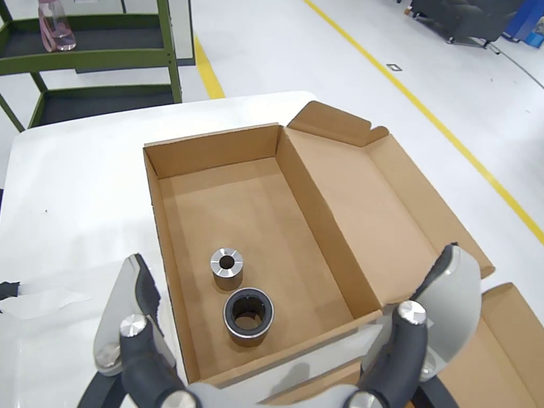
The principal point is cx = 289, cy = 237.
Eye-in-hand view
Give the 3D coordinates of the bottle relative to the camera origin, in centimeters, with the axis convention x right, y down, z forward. -80.7, -72.9, 81.1
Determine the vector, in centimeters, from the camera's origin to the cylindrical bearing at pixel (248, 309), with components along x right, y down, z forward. -4.1, 8.2, 28.8
